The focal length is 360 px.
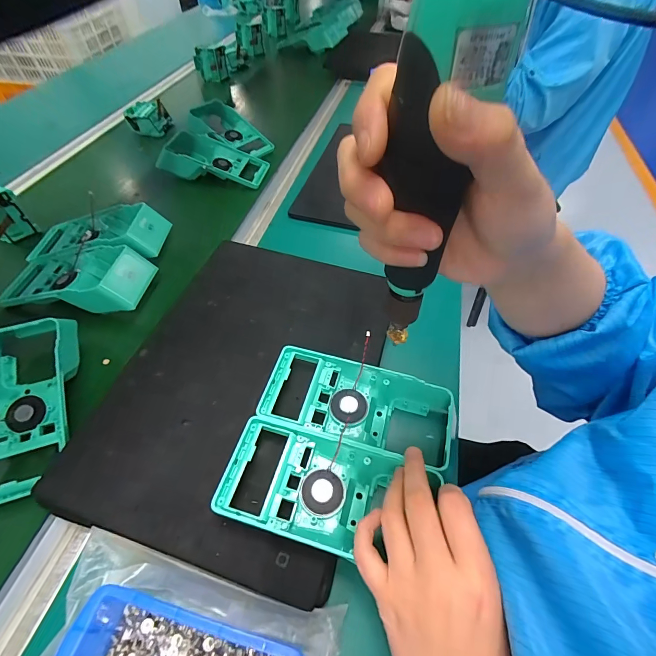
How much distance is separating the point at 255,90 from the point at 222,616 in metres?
1.178

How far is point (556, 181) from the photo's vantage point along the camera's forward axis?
1.030 m

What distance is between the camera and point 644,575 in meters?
0.183

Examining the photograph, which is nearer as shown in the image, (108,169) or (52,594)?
(52,594)

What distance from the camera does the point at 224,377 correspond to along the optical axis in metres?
0.361

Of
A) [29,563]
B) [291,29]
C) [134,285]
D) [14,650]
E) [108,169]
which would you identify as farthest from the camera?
[291,29]

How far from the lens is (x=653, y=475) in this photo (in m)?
0.202

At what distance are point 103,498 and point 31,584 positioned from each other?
0.270 feet

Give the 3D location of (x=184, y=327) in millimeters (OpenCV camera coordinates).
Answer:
(-160, -1, 399)

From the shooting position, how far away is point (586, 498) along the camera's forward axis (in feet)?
0.744

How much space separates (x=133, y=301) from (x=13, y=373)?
14.2 cm

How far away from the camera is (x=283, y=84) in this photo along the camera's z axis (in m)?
1.061

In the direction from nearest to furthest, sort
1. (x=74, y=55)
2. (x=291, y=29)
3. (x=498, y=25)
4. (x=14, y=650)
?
(x=498, y=25), (x=14, y=650), (x=291, y=29), (x=74, y=55)

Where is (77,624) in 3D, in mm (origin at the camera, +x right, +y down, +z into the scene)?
(-156, 186, 223)

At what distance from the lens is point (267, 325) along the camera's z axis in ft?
1.314

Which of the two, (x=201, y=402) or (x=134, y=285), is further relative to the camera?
(x=134, y=285)

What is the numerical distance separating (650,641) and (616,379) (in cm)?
17.8

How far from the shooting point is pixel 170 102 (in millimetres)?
909

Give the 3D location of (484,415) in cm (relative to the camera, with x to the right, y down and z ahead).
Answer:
(23.6, 13.3, 53.9)

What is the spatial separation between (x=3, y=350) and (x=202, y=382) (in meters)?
0.238

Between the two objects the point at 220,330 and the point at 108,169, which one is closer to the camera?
the point at 220,330

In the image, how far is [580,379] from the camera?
0.286 metres

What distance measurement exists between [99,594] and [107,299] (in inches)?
11.73
